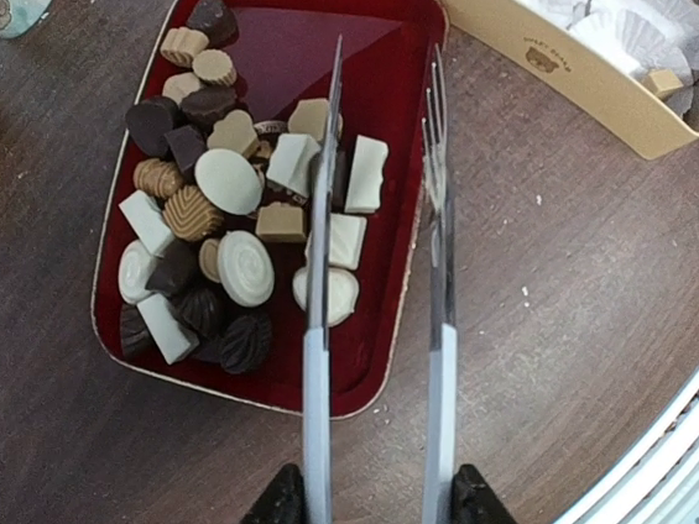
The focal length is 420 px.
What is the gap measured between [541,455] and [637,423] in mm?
67

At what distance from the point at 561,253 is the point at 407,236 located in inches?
3.48

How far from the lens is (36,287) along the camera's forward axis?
23.2cm

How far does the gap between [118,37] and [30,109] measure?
0.293ft

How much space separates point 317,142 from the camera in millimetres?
200

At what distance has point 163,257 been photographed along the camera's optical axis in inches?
7.91

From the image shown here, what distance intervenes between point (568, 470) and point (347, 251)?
0.597ft

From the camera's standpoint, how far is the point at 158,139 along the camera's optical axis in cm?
20.7

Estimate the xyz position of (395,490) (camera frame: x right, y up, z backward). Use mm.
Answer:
(24, -128, -208)

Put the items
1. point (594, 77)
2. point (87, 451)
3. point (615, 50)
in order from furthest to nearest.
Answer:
1. point (87, 451)
2. point (615, 50)
3. point (594, 77)

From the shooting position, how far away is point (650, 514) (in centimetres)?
19.1

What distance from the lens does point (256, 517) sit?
6.8 cm

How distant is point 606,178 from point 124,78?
30.9 cm

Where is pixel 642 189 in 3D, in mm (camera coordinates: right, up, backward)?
(174, 44, -204)

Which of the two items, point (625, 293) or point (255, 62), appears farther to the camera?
point (255, 62)

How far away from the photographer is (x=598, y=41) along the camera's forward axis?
19.8 centimetres

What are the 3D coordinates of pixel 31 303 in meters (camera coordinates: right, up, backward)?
(-0.222, -0.027, -0.232)

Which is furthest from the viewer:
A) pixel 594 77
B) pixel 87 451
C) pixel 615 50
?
pixel 87 451

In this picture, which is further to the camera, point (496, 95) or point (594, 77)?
point (496, 95)

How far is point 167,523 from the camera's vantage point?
21.9cm

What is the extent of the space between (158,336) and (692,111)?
32.9cm

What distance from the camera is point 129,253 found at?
0.687ft

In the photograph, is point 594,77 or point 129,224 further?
point 129,224
